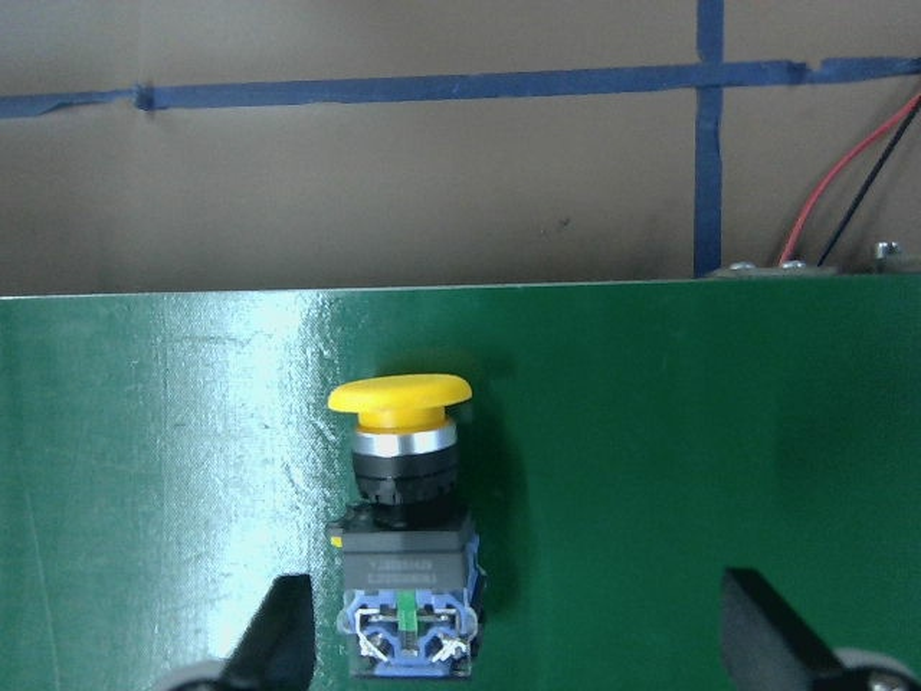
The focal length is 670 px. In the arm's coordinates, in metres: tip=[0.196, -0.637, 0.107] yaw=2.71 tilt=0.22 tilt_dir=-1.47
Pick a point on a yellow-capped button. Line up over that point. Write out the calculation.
Yellow-capped button: at (407, 402)
Going straight down, the gripper lands at: (519, 549)
Offset right in the picture ≈ -0.027 m
Offset up in the picture ≈ 0.045 m
Picture right, in the arm's axes = (cos(yaw), sin(yaw)) = (cos(2.71), sin(2.71)) = (-0.908, 0.418)
Picture up, in the arm's axes = (-sin(yaw), cos(yaw)) = (-0.418, -0.908)
Move = offset right × picture right + offset up × picture up = -0.027 × (-0.908, 0.418) + 0.045 × (-0.418, -0.908) = (0.006, -0.052) m
Goal = tip + move = (0.196, -0.637) + (0.006, -0.052) = (0.202, -0.689) m
Length of the move = √(0.006² + (-0.052)²) = 0.052 m
Lined up already (within 0.02 m)? 0.052 ≥ 0.02, so no
